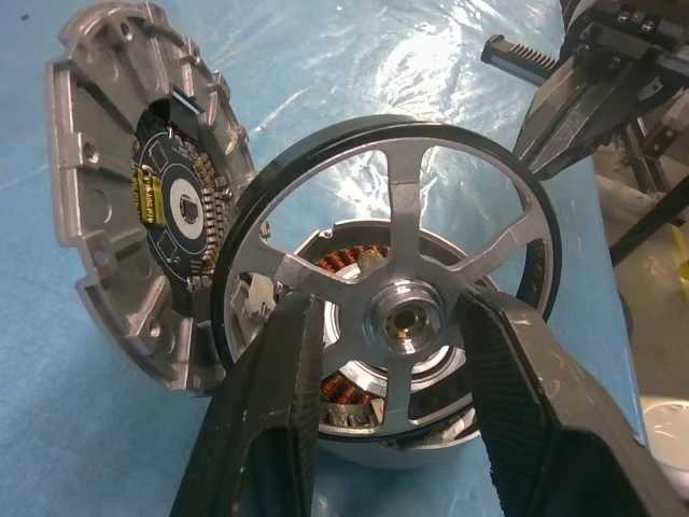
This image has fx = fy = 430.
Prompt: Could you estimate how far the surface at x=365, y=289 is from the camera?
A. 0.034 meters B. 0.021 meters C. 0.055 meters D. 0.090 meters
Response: D

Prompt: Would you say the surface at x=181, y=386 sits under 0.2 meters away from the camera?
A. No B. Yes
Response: B

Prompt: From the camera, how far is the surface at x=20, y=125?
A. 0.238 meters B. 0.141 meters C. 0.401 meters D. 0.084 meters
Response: A

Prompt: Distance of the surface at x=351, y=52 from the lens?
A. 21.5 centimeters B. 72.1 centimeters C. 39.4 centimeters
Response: C

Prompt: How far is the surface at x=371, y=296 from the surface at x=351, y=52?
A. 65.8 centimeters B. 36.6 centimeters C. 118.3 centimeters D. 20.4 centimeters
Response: B

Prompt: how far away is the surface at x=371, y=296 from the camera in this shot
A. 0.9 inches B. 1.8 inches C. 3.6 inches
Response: C

